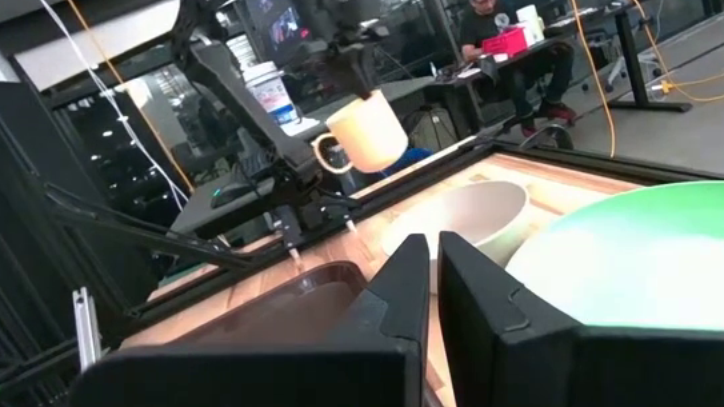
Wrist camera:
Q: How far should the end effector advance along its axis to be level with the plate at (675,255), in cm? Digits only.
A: 23.6
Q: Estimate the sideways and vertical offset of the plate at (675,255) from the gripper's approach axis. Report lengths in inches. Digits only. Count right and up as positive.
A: [9.5, -5.7]
